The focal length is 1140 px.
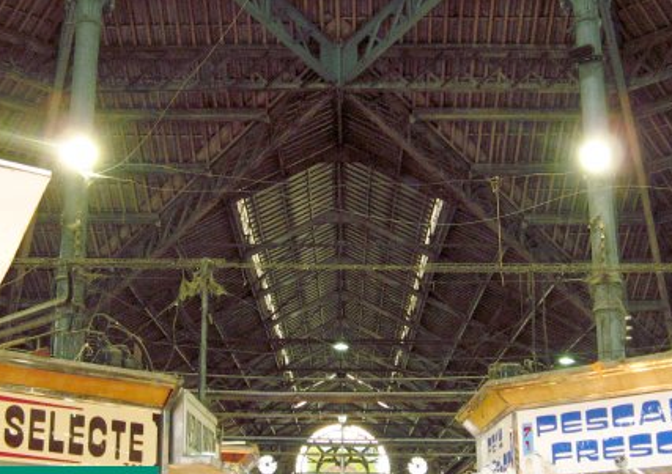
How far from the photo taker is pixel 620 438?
8.47 meters

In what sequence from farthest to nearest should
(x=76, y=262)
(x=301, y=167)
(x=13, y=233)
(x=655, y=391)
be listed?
(x=301, y=167)
(x=76, y=262)
(x=655, y=391)
(x=13, y=233)

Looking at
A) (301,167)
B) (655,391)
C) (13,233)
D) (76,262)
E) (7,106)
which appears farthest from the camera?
(301,167)

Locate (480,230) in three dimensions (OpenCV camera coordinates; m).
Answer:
(3.13, -0.14, 24.67)

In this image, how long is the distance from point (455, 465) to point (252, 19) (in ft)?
103

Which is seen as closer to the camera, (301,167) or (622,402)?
(622,402)

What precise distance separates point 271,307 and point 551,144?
13.9m

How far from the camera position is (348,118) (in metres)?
23.0

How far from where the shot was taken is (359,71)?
62.9ft

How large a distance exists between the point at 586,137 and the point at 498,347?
1862cm

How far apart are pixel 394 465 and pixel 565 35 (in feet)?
110

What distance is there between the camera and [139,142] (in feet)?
70.6

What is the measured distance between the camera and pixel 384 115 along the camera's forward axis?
845 inches

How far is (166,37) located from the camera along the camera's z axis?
20.0 metres

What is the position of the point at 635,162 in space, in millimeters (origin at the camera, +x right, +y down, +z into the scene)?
(5547, -1372, 21077)

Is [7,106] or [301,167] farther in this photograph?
[301,167]

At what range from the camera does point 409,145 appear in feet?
71.0

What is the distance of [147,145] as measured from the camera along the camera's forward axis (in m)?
21.7

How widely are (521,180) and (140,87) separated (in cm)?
769

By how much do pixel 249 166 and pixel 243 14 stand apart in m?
3.25

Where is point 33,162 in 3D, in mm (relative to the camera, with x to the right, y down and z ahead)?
(-5651, -1384, 21349)

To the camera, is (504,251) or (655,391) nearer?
(655,391)

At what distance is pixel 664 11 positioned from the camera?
19.1 metres
